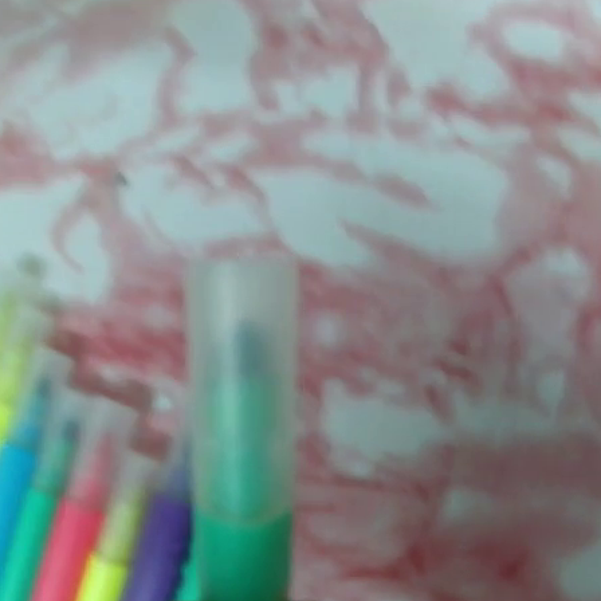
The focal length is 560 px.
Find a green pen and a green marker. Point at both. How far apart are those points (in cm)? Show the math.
Green pen: at (242, 301), depth ~ 7.0 cm
Green marker: at (63, 433), depth ~ 17.7 cm
Offset across the image ~ 6.9 cm
Depth offset = 17.7 - 7.0 = 10.7 cm
Straight-line distance = sqrt(offset across the image**2 + depth offset**2) = sqrt(6.9**2 + 10.7**2) = 12.7 cm
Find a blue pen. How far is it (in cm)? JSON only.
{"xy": [11, 476], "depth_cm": 17.7}
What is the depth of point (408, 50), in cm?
18.7
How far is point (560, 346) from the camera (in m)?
0.16
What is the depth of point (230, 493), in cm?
7.4
